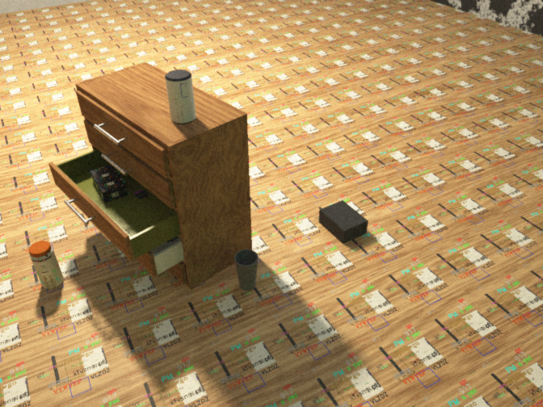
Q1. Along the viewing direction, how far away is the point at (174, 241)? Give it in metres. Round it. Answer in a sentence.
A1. Seen from the camera, the point at (174, 241) lies at a depth of 1.4 m.

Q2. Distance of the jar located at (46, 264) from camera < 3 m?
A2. Yes.

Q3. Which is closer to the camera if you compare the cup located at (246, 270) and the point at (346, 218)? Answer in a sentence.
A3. When the cup located at (246, 270) and the point at (346, 218) are compared by distance to the camera, the closer is the cup located at (246, 270).

